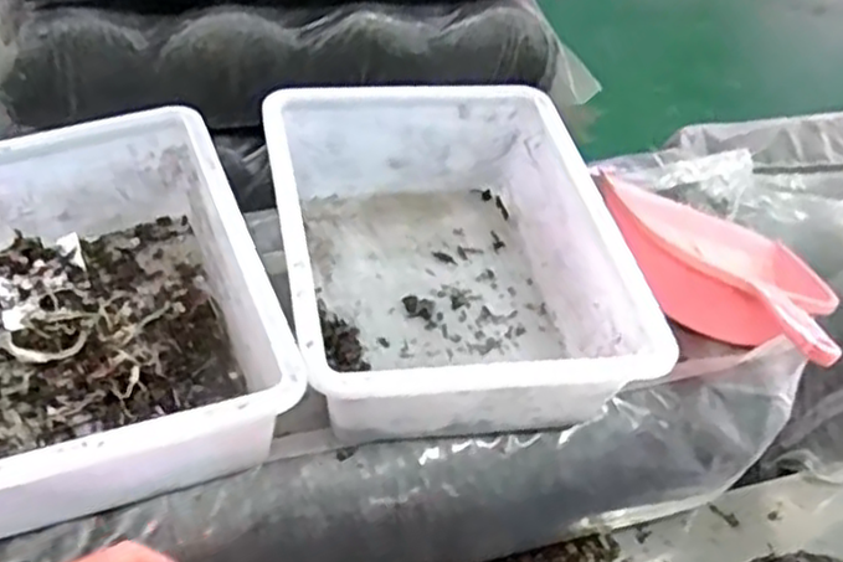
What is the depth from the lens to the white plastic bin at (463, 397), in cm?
74.5
